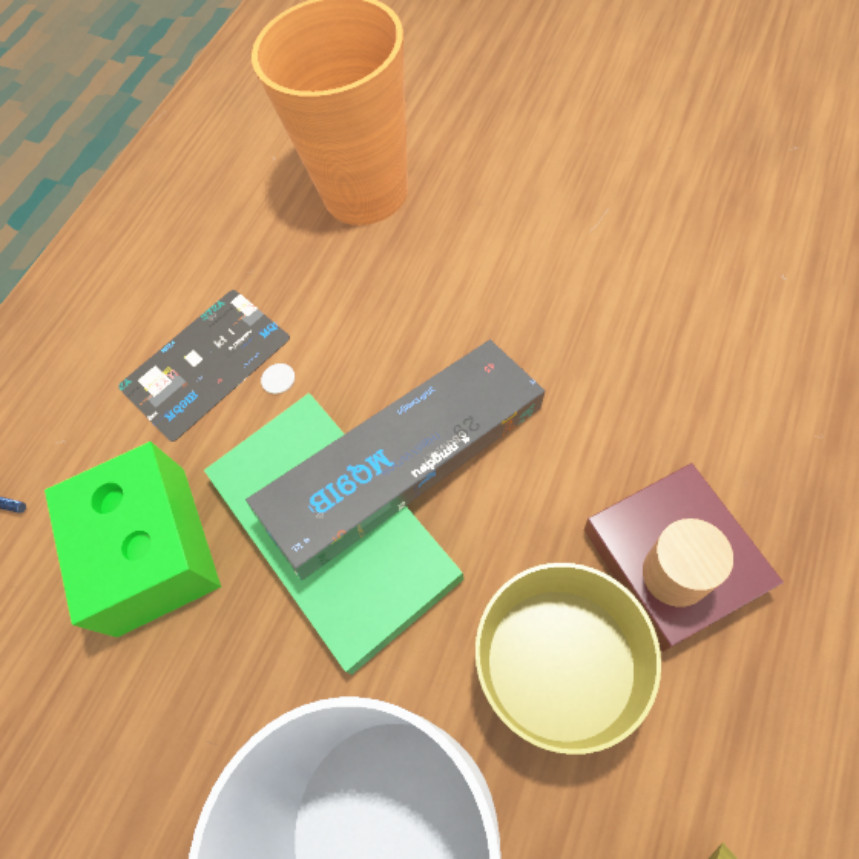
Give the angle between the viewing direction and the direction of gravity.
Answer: 26°
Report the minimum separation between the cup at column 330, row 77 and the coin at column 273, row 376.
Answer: 10.2 centimeters
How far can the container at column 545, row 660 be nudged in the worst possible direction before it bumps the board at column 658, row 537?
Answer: 0.7 centimeters
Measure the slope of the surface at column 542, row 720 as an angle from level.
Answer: 0°
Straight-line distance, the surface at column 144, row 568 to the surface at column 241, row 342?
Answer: 14.1 centimeters
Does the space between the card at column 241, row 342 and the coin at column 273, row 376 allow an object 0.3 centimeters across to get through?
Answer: yes
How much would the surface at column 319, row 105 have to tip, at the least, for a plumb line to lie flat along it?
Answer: 7°
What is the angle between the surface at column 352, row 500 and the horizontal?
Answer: 8°
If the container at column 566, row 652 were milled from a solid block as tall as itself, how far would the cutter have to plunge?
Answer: 3.4 centimeters
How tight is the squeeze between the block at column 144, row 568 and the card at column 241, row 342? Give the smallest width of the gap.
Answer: 1.8 centimeters
